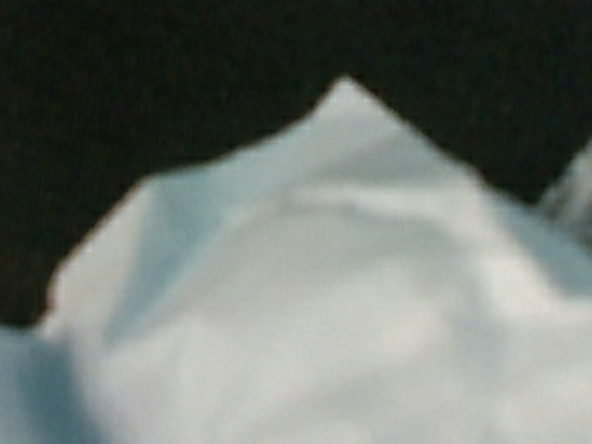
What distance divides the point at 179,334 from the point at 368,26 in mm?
42

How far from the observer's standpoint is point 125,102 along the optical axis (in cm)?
7.9

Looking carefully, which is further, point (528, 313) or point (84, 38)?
point (84, 38)

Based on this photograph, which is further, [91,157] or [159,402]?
[91,157]

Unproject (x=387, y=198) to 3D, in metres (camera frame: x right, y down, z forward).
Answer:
(0.004, -0.001, 0.044)

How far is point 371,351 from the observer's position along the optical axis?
39mm

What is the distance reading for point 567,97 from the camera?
0.265 ft

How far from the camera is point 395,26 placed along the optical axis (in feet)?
0.262

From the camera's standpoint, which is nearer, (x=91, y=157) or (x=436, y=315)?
(x=436, y=315)

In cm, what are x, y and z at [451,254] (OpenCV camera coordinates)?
(0.6, 0.1, 4.0)

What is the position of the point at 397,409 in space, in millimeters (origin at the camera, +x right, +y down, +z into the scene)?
(4, 7, 38)

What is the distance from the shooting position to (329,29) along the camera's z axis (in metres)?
0.080

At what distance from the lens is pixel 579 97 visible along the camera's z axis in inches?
3.19

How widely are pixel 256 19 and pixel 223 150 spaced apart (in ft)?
0.034

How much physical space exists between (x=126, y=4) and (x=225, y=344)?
0.141 feet

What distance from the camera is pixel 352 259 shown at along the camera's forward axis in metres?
0.042

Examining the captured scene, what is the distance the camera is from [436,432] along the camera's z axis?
0.037 meters

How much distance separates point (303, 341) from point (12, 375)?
1.3 centimetres

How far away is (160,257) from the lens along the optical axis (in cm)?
4.9
